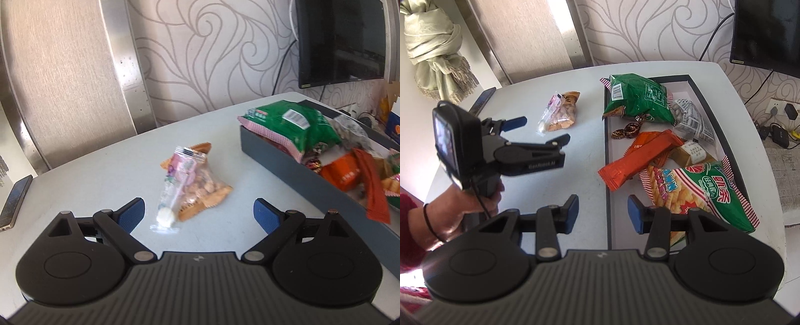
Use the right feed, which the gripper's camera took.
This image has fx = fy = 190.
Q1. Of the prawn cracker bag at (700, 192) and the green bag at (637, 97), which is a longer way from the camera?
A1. the green bag

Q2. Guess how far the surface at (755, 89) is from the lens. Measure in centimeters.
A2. 51.0 cm

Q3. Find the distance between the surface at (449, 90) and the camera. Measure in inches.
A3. 17.7 in

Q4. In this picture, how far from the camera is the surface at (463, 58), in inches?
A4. 17.0 in

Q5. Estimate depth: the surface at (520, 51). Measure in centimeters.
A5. 52.7 cm

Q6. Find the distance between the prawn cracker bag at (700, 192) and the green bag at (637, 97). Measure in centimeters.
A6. 17.6 cm

